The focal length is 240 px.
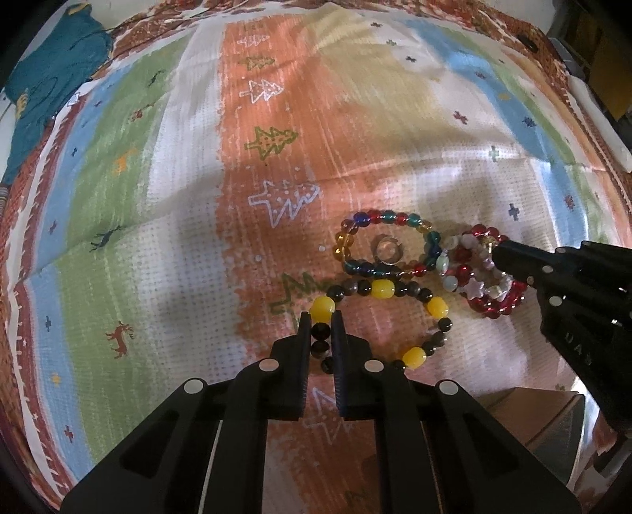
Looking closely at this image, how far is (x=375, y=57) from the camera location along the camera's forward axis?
209 mm

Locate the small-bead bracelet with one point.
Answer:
(389, 245)

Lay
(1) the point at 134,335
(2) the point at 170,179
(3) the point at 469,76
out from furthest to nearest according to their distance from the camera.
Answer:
(3) the point at 469,76 > (2) the point at 170,179 > (1) the point at 134,335

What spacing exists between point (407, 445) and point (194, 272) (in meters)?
0.137

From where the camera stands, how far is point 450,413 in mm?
50

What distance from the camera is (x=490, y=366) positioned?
13.1cm

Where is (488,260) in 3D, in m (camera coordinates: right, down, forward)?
(0.115, 0.000, 0.138)

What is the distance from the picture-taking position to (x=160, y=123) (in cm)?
17.0

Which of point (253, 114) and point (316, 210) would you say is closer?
point (316, 210)

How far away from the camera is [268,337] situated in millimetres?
128

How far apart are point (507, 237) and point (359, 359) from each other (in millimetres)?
157

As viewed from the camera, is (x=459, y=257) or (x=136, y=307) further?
(x=459, y=257)

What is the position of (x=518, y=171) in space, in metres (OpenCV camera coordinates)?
(0.190, -0.086, 0.164)

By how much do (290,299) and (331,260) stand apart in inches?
1.33

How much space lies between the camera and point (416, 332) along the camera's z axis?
0.138 m

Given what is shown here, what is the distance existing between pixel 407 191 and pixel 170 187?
17.4cm

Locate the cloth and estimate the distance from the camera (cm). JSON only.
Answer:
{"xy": [189, 245], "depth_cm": 13.3}

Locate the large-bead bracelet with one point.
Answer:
(399, 312)

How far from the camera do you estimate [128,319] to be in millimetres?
122

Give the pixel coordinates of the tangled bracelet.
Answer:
(479, 272)

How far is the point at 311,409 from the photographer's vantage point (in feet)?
0.384
